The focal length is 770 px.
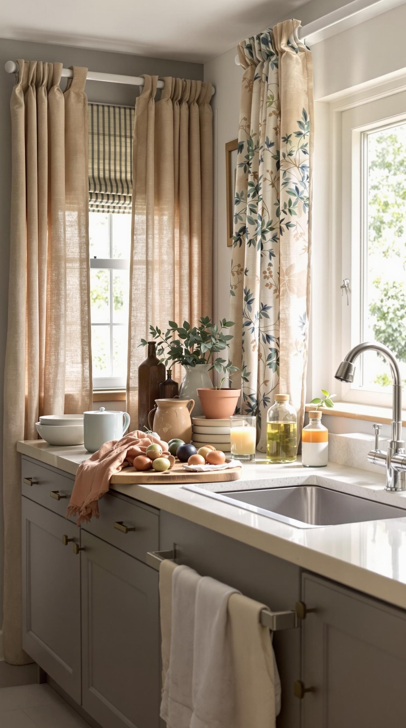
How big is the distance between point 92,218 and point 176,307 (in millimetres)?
530

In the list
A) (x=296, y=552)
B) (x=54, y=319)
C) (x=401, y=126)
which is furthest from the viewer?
(x=54, y=319)

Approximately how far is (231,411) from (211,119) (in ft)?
4.44

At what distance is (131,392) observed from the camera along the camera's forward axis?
10.4 feet

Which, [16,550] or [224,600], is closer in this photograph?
[224,600]

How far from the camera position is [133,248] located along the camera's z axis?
125 inches

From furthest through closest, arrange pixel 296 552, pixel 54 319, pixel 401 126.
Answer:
pixel 54 319 → pixel 401 126 → pixel 296 552

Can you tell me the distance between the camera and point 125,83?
3.15 m

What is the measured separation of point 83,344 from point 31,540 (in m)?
0.80

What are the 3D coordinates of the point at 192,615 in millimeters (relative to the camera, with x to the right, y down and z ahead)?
(-24, 573, 1749)

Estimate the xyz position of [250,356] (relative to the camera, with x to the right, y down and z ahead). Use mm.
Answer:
(171, -29, 2776)

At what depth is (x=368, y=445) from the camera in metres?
2.36

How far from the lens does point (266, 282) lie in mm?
2717

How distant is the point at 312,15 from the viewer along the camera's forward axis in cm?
269

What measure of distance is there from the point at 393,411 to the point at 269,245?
2.89 ft

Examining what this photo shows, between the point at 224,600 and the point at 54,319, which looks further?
the point at 54,319

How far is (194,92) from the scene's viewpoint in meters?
3.26

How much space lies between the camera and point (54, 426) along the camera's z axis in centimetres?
280

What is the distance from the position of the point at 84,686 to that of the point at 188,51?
98.8 inches

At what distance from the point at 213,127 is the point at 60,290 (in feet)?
3.29

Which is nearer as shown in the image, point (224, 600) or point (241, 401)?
point (224, 600)

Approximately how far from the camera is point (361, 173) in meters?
2.70

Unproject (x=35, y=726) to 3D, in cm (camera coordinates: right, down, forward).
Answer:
(-60, 130, 275)
